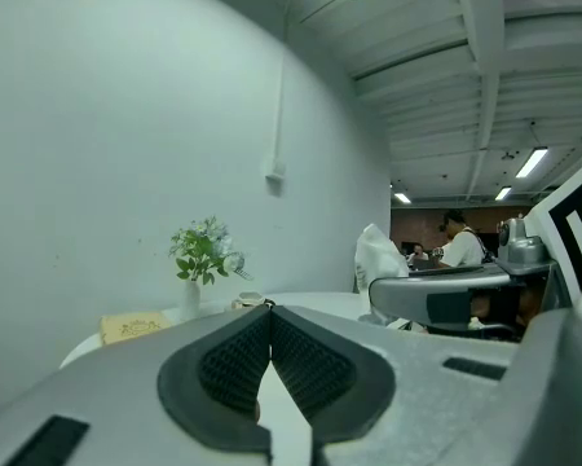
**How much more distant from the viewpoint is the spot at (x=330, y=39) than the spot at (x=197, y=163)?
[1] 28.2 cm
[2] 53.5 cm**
[2]

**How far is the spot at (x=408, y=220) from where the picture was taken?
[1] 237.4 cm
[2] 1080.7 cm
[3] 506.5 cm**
[3]

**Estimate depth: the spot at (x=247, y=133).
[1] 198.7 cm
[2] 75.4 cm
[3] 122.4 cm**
[2]

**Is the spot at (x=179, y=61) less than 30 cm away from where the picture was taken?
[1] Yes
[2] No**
[2]

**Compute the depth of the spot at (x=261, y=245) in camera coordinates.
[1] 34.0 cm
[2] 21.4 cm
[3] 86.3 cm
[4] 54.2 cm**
[3]

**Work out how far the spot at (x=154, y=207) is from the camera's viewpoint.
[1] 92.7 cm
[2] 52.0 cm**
[2]

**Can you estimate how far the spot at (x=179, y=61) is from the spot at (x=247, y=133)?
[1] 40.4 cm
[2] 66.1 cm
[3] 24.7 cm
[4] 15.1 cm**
[1]

